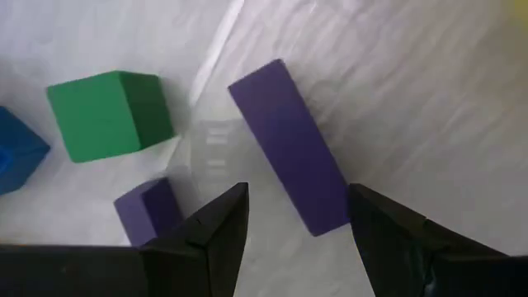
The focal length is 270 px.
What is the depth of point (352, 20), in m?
0.111
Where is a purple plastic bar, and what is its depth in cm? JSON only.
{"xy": [147, 209], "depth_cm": 11.1}
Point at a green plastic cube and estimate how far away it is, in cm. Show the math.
Pixel: (109, 106)
Endpoints: (101, 74), (120, 154)
Size in pixels = √((120 − 101)² + (154 − 74)²) = 82 px
Physical size ≈ 2.8 cm
Distance from the camera = focal length × physical size / size in pixels = 270 × 2.8 / 82 = 9.2 cm
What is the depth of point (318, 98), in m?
0.118
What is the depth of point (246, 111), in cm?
10.6
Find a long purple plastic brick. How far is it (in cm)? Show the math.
Pixel: (265, 93)
Endpoints: (254, 72), (335, 227)
Size in pixels = √((335 − 254)² + (227 − 72)²) = 175 px
Physical size ≈ 7.2 cm
Distance from the camera = focal length × physical size / size in pixels = 270 × 7.2 / 175 = 11.1 cm
